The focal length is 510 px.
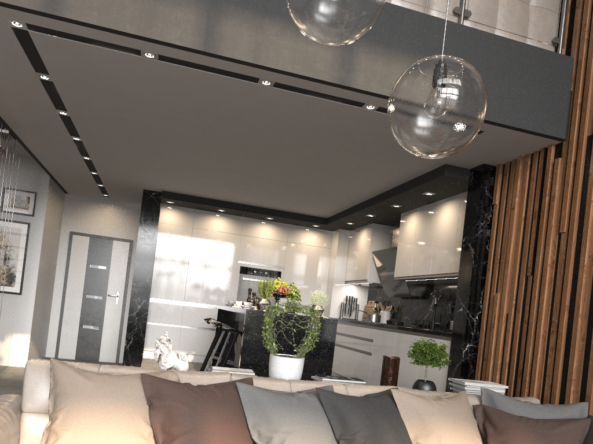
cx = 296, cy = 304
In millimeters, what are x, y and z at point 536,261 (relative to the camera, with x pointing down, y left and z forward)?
(-326, -1802, 3805)

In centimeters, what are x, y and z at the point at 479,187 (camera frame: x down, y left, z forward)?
(-102, -160, 442)

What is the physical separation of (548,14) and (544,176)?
1.15 meters

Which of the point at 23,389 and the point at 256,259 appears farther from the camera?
the point at 256,259

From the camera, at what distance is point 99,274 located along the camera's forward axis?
8274 millimetres

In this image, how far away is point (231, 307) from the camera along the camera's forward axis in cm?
559

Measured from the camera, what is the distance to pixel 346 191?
590 cm

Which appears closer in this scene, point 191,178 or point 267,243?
point 191,178

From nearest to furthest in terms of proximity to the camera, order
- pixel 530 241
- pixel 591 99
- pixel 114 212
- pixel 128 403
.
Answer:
pixel 128 403, pixel 591 99, pixel 530 241, pixel 114 212

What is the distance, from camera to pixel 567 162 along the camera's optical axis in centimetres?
361

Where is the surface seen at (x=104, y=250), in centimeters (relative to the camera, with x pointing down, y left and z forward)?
(-89, 314, 829)

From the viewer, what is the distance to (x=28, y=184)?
22.7 feet

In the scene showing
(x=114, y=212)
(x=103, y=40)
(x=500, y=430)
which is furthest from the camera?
(x=114, y=212)

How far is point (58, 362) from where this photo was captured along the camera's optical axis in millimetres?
2321

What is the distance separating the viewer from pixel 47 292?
25.3ft

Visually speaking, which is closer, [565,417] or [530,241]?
[565,417]

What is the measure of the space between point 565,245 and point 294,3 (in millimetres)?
3094

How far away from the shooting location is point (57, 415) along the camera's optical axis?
2148 mm

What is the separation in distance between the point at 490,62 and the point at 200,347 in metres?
5.54

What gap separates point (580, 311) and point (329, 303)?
4831 millimetres

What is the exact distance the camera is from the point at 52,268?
25.9 feet

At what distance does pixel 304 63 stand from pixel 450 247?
8.71 feet

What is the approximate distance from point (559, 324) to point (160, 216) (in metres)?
5.72
